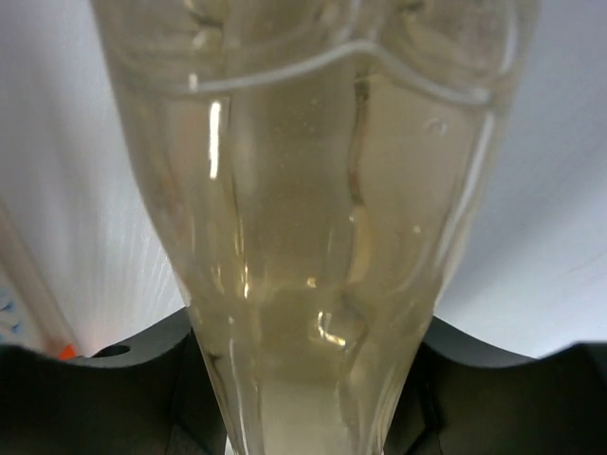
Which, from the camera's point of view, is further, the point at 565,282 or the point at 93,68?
the point at 565,282

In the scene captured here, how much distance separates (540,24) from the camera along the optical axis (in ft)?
0.315

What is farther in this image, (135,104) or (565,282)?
(565,282)

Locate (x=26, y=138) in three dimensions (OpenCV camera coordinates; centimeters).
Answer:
(-11.0, -3.6, 14.4)

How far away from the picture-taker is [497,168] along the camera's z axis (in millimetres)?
123

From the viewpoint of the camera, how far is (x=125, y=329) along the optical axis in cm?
22.4

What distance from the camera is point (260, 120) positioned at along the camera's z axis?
0.120m

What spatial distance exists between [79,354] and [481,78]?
288 mm

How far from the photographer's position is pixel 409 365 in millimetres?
81

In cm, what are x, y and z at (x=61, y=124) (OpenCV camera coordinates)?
(-9.2, -4.0, 13.7)

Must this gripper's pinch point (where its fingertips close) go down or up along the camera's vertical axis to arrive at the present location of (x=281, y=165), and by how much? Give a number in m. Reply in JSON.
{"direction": "up", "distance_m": 0.041}

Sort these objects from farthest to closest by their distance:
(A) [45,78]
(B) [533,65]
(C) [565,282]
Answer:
(C) [565,282]
(A) [45,78]
(B) [533,65]

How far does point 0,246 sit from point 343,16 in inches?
7.91

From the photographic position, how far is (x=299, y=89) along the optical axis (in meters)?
0.113

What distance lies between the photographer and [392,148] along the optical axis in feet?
0.397

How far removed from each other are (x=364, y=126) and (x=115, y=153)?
0.312ft

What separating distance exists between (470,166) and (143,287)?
0.165 m

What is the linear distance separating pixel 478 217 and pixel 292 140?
73mm

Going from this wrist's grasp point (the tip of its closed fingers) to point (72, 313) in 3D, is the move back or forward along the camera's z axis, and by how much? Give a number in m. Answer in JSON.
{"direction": "forward", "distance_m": 0.073}

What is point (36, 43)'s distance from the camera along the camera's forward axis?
0.390 feet

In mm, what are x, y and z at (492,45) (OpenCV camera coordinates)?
(50, -50, 99)

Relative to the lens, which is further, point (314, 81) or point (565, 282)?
point (565, 282)

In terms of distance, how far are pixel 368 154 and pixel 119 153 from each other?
0.094 meters

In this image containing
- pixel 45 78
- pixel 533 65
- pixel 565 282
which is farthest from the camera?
pixel 565 282

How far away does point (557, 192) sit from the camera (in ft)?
0.410

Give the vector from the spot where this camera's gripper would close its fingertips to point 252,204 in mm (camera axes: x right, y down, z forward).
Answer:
(-17, -29, -20)

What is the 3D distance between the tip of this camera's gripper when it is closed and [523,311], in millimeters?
99
